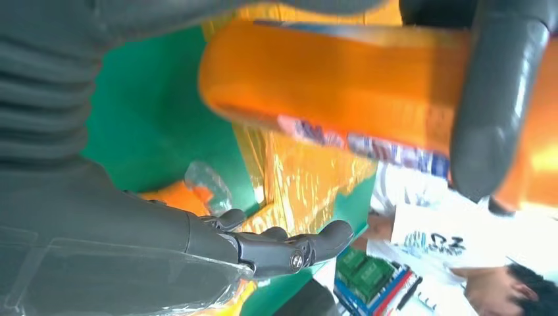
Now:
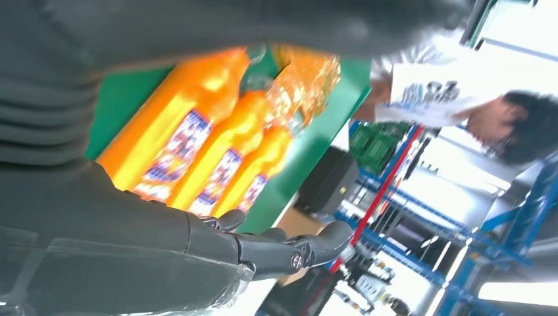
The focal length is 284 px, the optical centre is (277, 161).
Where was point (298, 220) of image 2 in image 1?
out of view
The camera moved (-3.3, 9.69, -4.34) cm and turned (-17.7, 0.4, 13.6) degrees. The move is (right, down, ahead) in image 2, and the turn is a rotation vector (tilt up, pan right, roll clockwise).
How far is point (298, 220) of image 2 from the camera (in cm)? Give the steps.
In image 1: out of view, so can't triangulate
Depth by eye ≈ 90.9 cm
